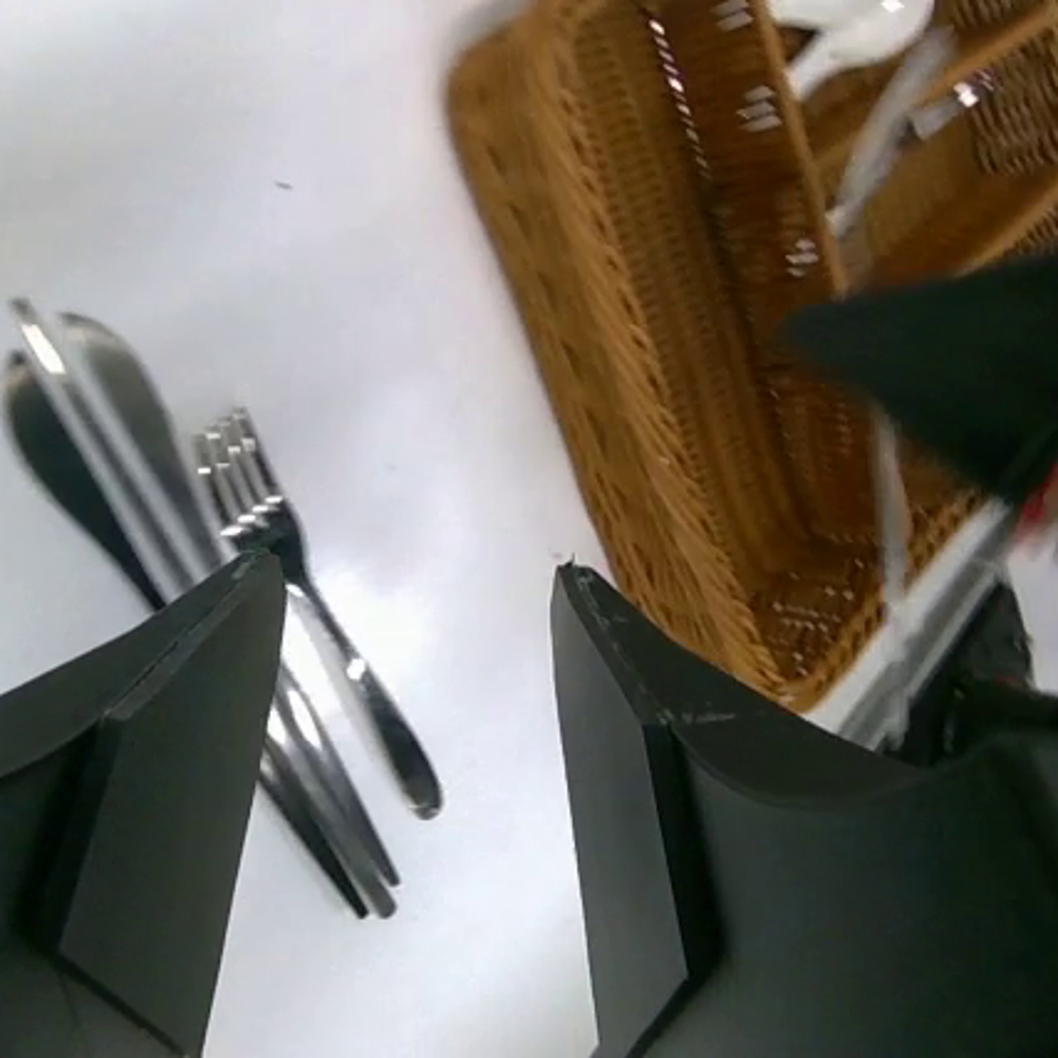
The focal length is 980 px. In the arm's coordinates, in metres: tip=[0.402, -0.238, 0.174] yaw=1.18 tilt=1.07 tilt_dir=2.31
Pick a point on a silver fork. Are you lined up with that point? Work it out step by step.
Silver fork: at (258, 519)
Going straight down, the gripper lands at: (91, 543)
Error right in the image ≈ 0.052 m
Error up in the image ≈ 0.006 m
Image right, in the arm's axes = (cos(yaw), sin(yaw)) = (cos(1.18), sin(1.18)) = (0.381, 0.925)
Image up, in the arm's axes = (-sin(yaw), cos(yaw)) = (-0.925, 0.381)
Move = error right * image right + error up * image up = 0.052 * (0.381, 0.925) + 0.006 * (-0.925, 0.381) = (0.014, 0.050) m
New position = tip + move = (0.402, -0.238) + (0.014, 0.050) = (0.416, -0.188) m
Distance to move = sqrt(0.014^2 + 0.050^2) = 0.052 m
Lined up (within 0.02 m)? 0.052 >= 0.02, so no
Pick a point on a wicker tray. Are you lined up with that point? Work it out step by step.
Wicker tray: at (660, 229)
Going straight down, the gripper lands at: (91, 543)
Error right in the image ≈ 0.228 m
Error up in the image ≈ 0.127 m
Image right, in the arm's axes = (cos(yaw), sin(yaw)) = (cos(1.18), sin(1.18)) = (0.381, 0.925)
Image up, in the arm's axes = (-sin(yaw), cos(yaw)) = (-0.925, 0.381)
Move = error right * image right + error up * image up = 0.228 * (0.381, 0.925) + 0.127 * (-0.925, 0.381) = (-0.031, 0.259) m
New position = tip + move = (0.402, -0.238) + (-0.031, 0.259) = (0.371, 0.021) m
Distance to move = sqrt((-0.031)^2 + 0.259^2) = 0.261 m
Lined up (within 0.02 m)? 0.261 >= 0.02, so no
